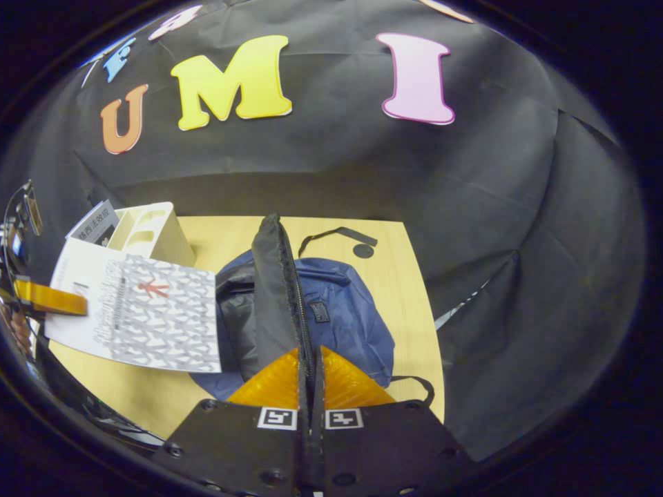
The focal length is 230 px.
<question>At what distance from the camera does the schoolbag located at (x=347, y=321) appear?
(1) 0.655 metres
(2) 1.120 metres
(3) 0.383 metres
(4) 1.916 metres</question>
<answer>(3)</answer>
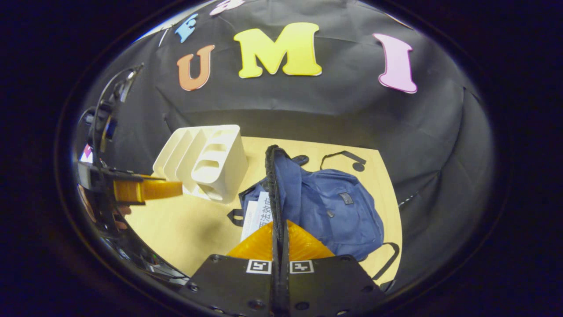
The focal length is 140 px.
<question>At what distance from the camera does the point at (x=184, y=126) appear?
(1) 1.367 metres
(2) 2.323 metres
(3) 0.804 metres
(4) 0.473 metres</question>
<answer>(3)</answer>
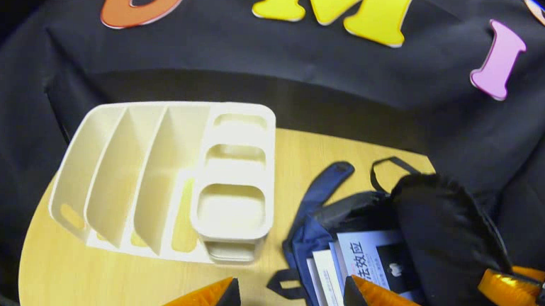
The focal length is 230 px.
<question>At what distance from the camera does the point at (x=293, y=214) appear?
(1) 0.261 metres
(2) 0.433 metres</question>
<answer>(2)</answer>
